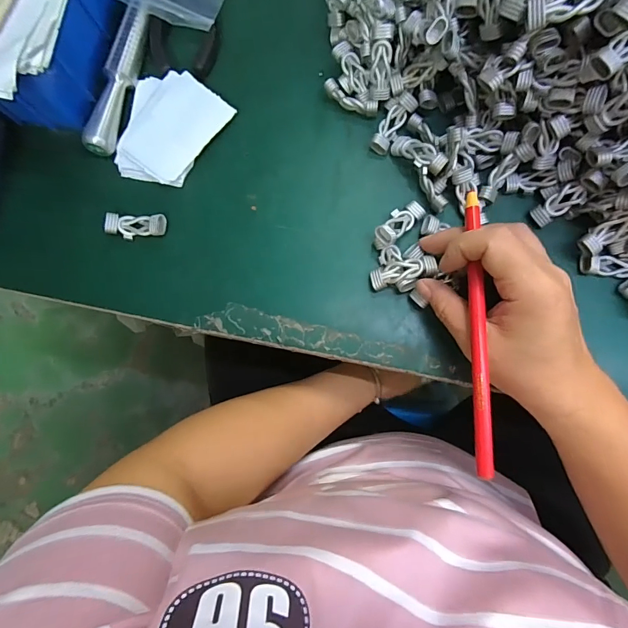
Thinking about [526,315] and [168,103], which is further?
[168,103]

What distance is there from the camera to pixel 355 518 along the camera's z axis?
206 millimetres

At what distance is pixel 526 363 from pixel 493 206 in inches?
5.28

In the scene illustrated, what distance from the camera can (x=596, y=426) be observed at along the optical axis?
8.48 inches

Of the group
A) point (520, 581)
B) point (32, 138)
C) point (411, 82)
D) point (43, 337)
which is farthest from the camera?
point (43, 337)

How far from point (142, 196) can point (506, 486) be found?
39.9 cm

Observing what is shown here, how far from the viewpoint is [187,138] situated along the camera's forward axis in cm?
29.4

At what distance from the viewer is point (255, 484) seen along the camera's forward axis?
0.941ft

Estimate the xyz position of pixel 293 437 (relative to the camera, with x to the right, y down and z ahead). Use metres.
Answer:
(-0.016, 0.099, 0.307)

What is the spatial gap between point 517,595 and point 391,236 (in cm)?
21.2

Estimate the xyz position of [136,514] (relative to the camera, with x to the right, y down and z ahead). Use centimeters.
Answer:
(-9.2, 10.4, 20.0)

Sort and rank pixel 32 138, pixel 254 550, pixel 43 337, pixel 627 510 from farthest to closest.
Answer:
1. pixel 43 337
2. pixel 32 138
3. pixel 627 510
4. pixel 254 550

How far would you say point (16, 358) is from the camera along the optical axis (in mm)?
1063

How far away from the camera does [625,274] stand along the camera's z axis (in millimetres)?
271

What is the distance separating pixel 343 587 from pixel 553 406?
0.495 feet

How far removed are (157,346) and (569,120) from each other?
37.97 inches

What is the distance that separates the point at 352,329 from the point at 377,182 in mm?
115

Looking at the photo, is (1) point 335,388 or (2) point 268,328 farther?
(1) point 335,388

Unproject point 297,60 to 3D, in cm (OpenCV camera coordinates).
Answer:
(-1.3, -20.3, 30.9)

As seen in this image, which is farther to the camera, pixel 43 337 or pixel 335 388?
pixel 43 337

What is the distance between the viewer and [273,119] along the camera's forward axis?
30.2 cm

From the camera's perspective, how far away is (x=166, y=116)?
0.984 ft

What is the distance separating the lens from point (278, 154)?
0.300 metres
